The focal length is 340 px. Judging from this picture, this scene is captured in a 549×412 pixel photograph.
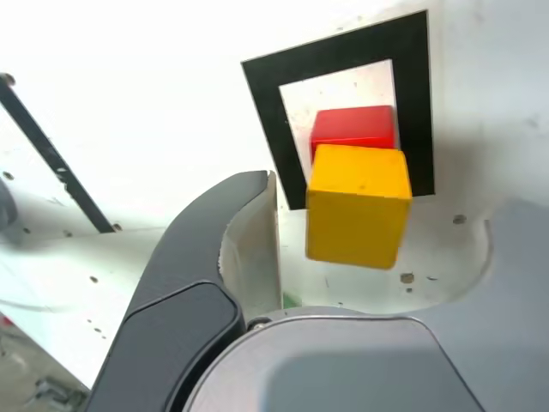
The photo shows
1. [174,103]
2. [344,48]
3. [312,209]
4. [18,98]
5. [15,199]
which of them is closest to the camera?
[312,209]

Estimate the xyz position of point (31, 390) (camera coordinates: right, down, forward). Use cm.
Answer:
(-227.9, 173.7, 314.4)

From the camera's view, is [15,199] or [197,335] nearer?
[197,335]

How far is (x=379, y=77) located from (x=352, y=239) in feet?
0.300

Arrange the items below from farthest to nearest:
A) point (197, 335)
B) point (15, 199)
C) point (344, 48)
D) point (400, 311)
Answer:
point (15, 199), point (400, 311), point (344, 48), point (197, 335)

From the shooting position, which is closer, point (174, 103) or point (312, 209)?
point (312, 209)

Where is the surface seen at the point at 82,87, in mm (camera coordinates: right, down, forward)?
(-127, -80, 223)

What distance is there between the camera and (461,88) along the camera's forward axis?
172 mm

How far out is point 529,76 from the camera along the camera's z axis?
16.2 centimetres

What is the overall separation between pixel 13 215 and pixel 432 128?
1.208ft

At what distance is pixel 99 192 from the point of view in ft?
0.919

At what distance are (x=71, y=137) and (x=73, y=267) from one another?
6.80 inches

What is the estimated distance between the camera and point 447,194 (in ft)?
0.688

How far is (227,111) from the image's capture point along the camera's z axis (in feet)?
0.686

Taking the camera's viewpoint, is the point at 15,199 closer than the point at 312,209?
No

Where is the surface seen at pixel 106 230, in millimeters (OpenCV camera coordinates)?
(-153, 22, 308)

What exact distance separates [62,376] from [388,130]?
350.1 cm

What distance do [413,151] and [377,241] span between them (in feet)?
0.268

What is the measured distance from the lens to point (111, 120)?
0.765 ft

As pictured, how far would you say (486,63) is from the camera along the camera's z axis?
0.163 m

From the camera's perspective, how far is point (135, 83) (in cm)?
21.2

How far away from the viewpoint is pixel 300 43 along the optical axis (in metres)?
0.176

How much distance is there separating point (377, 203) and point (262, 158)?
10.7 centimetres
